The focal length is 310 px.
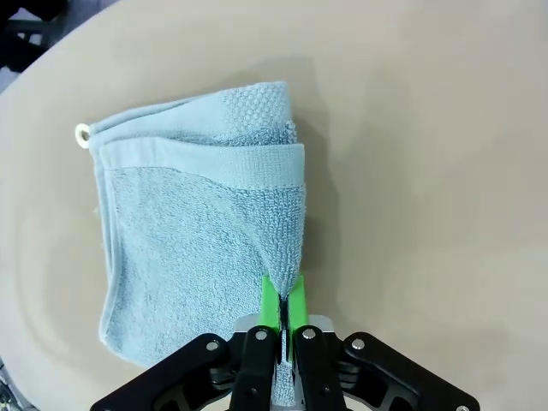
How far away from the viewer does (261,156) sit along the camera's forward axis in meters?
0.129

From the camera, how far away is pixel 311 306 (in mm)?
189

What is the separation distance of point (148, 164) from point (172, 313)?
0.095m

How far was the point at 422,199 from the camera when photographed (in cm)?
15.6

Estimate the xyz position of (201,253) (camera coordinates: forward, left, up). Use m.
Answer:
(0.167, 0.040, -0.023)

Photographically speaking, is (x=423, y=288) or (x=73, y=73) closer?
(x=423, y=288)

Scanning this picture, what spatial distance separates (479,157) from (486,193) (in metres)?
0.020

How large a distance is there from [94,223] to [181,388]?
0.668 feet

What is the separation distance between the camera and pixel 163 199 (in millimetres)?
170

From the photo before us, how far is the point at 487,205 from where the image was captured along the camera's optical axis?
144mm

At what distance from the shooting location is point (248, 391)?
7.7 centimetres

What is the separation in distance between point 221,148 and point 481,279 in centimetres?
16.3

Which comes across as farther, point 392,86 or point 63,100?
point 63,100

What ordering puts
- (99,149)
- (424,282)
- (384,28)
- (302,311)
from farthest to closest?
1. (99,149)
2. (424,282)
3. (384,28)
4. (302,311)

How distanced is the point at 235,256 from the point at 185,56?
0.438ft

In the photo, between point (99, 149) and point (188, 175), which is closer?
point (188, 175)

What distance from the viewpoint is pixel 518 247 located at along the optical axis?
5.57 inches

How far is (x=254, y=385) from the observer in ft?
0.254

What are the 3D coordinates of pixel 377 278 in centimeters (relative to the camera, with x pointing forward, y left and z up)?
(17.3, -6.0, -3.9)

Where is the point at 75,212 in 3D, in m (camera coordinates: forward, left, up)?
(0.244, 0.182, -0.001)

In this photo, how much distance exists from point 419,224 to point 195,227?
0.402 ft

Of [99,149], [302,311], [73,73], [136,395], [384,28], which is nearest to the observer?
[136,395]

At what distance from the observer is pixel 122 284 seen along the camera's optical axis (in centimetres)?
20.0
